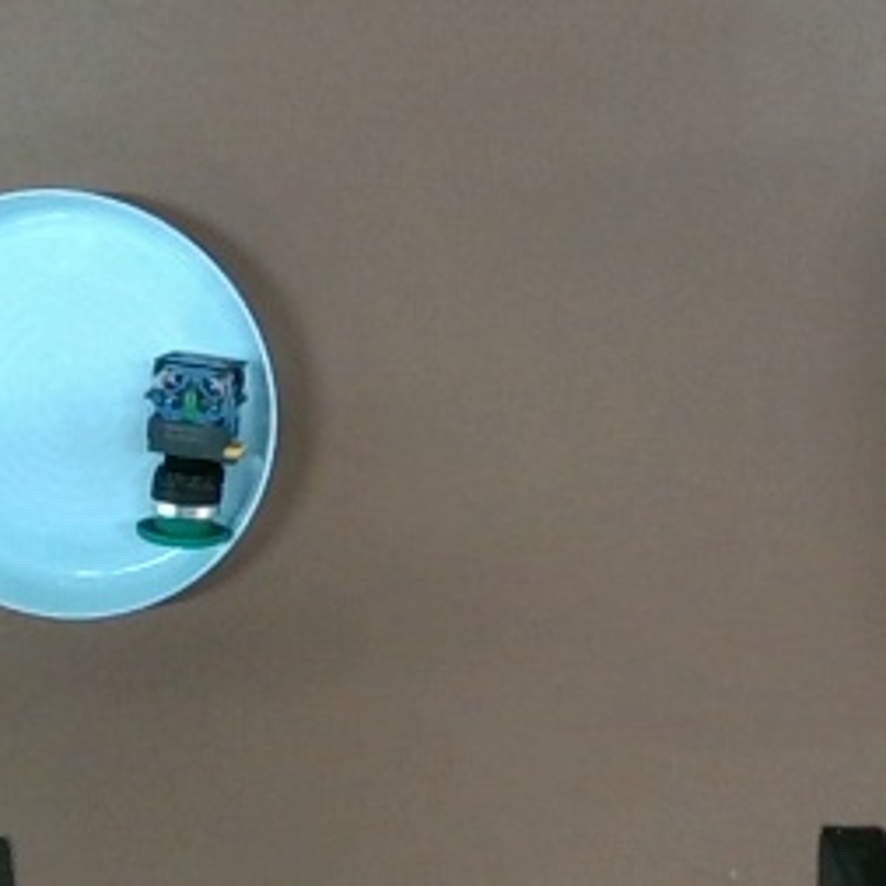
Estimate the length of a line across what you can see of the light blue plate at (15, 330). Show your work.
Real size: about 18.4 cm
Edges: (63, 190), (63, 618)
Apparent size = 618 - 190 = 428 px
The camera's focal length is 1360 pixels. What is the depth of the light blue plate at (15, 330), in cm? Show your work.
Distance = focal length * real size / apparent size = 1360 * 18.4 / 428 = 58.5 cm
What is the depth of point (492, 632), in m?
0.592
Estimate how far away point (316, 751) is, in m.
0.605
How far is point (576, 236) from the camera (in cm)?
56.4
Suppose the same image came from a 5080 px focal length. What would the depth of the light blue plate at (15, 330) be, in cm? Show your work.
Distance = focal length * real size / apparent size = 5080 * 18.4 / 428 = 218.4 cm
